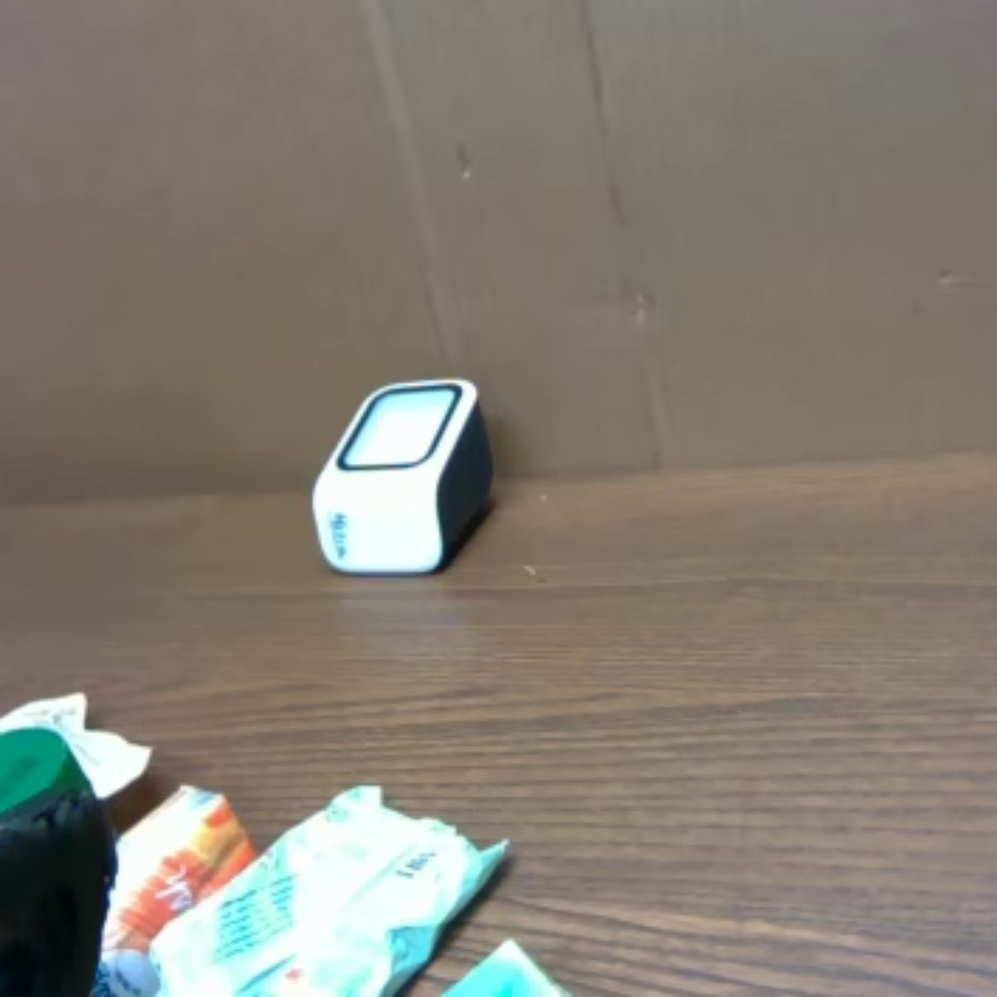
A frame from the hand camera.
From the camera's view, which of right or left makes the statement 'the packet located at 314,933 lies to the ___ of the green-lidded jar' untrue?
Answer: left
If a tool must reach the green-lidded jar from the side not facing the packet located at 314,933, is that left or right, from the camera's view?
Answer: left
Reading the image line by line, starting at the top like a page of text, which of the packet located at 314,933 or the green-lidded jar comes earlier?
Answer: the green-lidded jar
